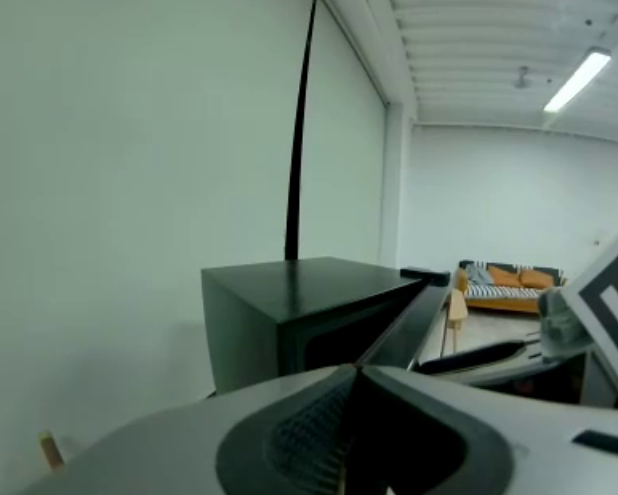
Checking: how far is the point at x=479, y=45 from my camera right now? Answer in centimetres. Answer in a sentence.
The point at x=479, y=45 appears at a camera distance of 154 centimetres.

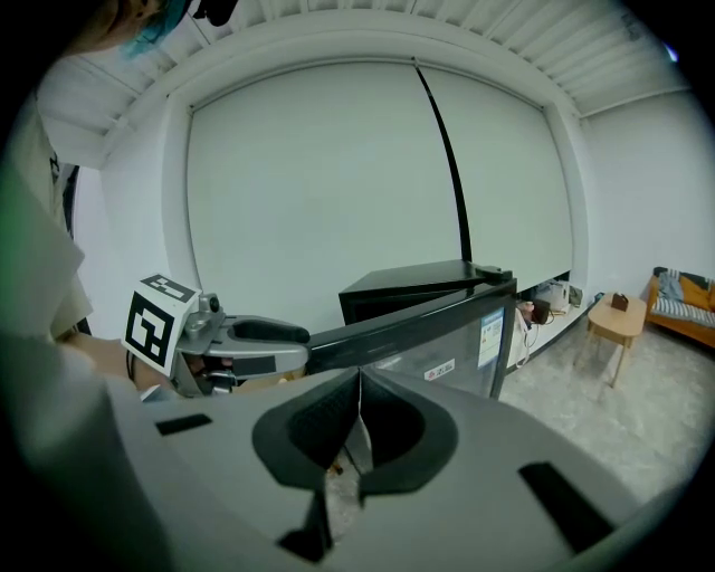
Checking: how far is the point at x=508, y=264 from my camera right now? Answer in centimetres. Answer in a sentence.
The point at x=508, y=264 appears at a camera distance of 106 centimetres.

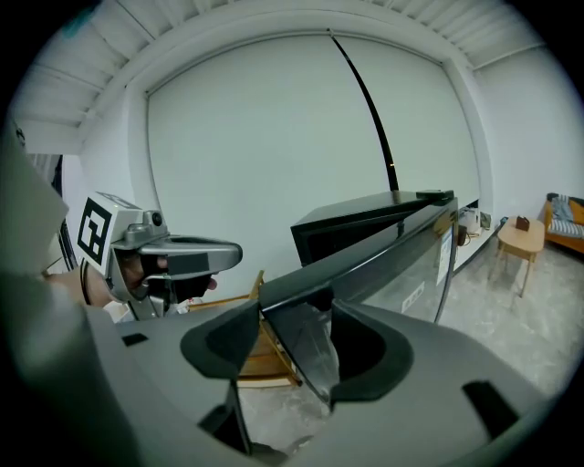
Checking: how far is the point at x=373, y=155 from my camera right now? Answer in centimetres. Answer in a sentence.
The point at x=373, y=155 appears at a camera distance of 85 centimetres.

